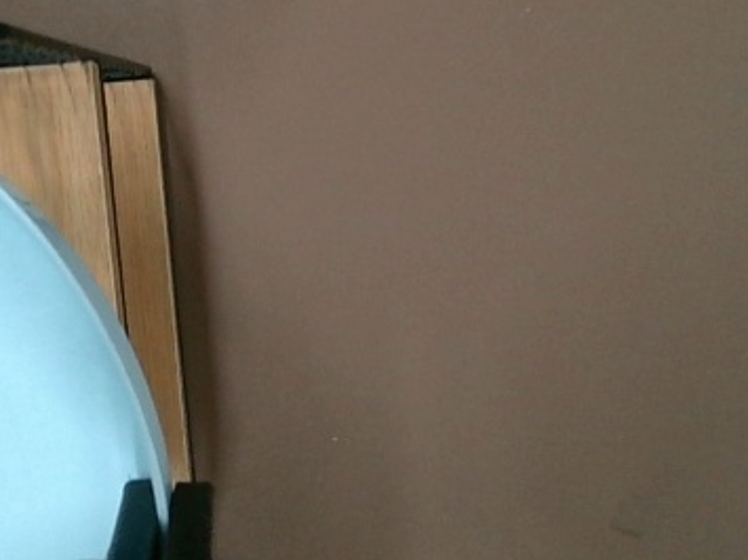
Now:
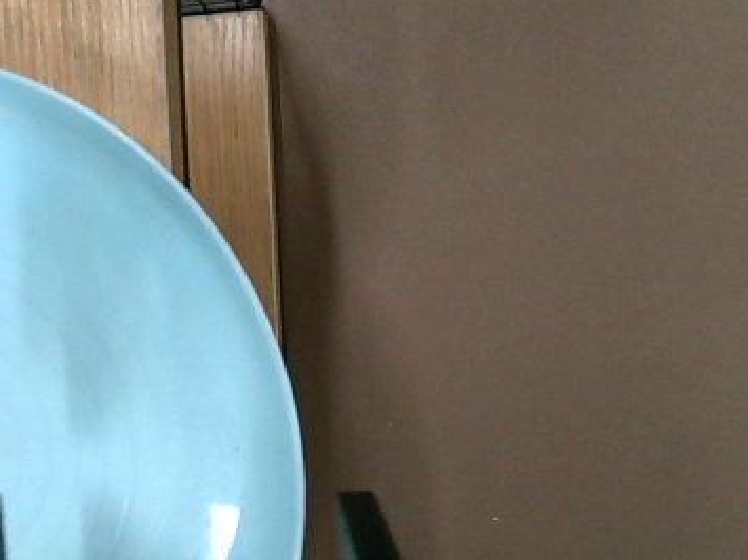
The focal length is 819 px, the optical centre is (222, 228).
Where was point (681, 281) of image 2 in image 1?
[458, 266]
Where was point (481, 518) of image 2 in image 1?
[326, 439]
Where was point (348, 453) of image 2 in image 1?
[231, 401]
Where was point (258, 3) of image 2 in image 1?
[148, 73]
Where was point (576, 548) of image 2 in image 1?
[391, 454]
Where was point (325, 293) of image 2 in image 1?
[208, 286]
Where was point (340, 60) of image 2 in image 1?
[212, 111]
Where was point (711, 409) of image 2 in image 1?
[477, 353]
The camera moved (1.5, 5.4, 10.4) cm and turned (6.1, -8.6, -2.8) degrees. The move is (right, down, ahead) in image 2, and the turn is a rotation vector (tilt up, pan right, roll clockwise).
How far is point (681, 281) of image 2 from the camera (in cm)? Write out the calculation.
Match in image 1: (458, 266)
Lens distortion: small
Corrected for the turn = (458, 266) rotated by (-6.1, 8.6, 2.8) degrees = (598, 375)
Shift in y = 375 − 281 = 94 px
Pixels from centre = 375 − 228 = 147 px
Depth = (focal length × move down − pixels from centre × move ahead) ÷ shift = (819 × 5.4 − 147 × 10.4) ÷ 94 = (4422.6 − 1528.8) ÷ 94 = 2893.8 ÷ 94 = 30.8 cm
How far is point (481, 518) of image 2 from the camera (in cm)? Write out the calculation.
Match in image 1: (326, 439)
Lens distortion: small
Corrected for the turn = (326, 439) rotated by (-6.1, 8.6, 2.8) degrees = (447, 552)
Shift in x = 447 − 481 = -34 px
Pixels from centre = 447 − 222 = 225 px
Depth = (focal length × move right − pixels from centre × move ahead) ÷ shift = (819 × 1.5 − 225 × 10.4) ÷ (-34) = (1228.5 − 2340) ÷ (-34) = -1111.5 ÷ (-34) = 32.7 cm
